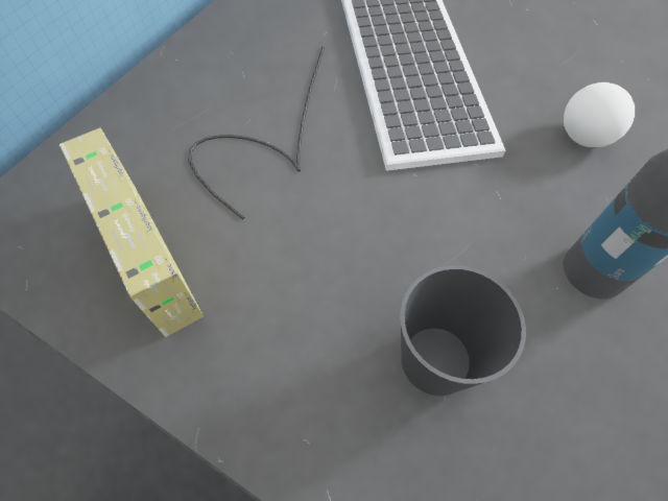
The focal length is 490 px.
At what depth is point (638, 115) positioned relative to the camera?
1.858 ft

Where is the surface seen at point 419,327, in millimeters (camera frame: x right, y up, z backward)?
(74, -67, -421)

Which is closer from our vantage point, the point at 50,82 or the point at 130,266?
the point at 130,266

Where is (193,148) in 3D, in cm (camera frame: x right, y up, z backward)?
(-15.4, 11.1, -53.1)

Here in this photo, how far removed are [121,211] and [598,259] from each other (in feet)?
1.303

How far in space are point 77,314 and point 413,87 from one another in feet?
1.397

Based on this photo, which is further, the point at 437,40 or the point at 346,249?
the point at 437,40

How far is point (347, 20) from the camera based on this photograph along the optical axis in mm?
637

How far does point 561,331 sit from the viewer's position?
0.436 m

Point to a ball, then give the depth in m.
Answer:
(599,115), 0.491 m

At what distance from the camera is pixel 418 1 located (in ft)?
2.092

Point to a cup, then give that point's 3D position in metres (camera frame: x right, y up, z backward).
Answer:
(458, 330), at (0.108, -0.069, -0.420)

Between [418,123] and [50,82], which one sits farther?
[50,82]

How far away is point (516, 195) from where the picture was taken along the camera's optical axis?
508 millimetres

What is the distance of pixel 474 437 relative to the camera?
39.2 centimetres

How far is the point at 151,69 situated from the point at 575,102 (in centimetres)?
48.8

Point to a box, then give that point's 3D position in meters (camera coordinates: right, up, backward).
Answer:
(130, 234), at (-0.157, 0.013, -0.376)

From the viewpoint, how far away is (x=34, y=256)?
46.7 centimetres

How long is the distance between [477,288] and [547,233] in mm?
163

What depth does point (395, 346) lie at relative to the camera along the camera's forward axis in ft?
1.404
